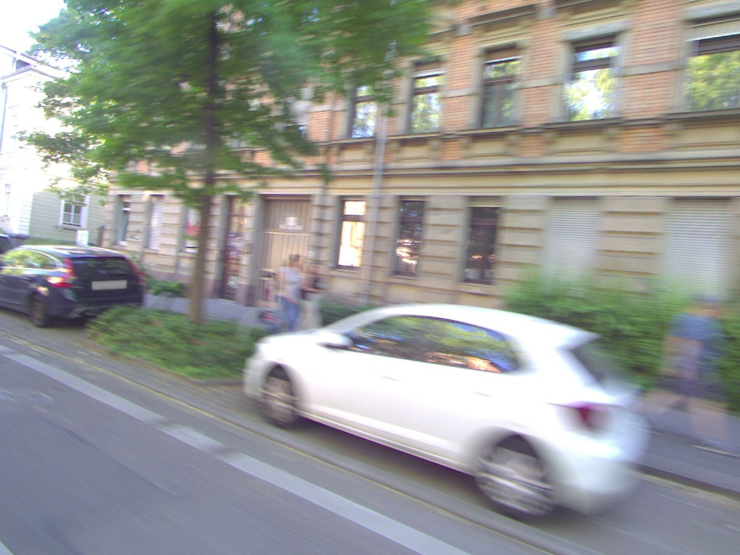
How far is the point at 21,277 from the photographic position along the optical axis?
9243 millimetres

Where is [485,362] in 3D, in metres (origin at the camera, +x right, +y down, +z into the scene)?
(0.95, 0.68, 3.70)

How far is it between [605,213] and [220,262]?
12.4m

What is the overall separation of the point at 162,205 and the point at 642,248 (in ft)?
55.8

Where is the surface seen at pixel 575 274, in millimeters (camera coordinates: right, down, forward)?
(4459, -63, 9646)

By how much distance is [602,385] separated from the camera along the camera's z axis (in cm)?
331

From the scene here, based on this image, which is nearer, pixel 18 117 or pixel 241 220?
pixel 241 220

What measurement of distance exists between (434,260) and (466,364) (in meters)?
7.39

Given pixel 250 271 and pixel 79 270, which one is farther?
pixel 250 271

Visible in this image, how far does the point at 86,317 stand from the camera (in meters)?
8.85

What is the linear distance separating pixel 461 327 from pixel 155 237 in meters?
17.8

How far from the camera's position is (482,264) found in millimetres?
10906

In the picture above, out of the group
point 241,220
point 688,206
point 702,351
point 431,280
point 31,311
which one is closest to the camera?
point 702,351

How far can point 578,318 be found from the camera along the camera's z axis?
26.1 ft

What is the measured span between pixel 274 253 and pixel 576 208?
9.81 m

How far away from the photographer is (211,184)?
24.7 ft

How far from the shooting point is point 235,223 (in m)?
16.8

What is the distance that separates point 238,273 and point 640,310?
12.5 m

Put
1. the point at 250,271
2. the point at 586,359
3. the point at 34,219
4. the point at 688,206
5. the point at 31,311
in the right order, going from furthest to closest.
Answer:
the point at 34,219 > the point at 250,271 > the point at 31,311 > the point at 688,206 > the point at 586,359

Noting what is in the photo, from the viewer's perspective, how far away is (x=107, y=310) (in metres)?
9.05

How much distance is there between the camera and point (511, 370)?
3457 mm

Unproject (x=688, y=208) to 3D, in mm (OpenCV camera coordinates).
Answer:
(6205, -1300, 8527)

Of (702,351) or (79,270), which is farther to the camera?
(79,270)
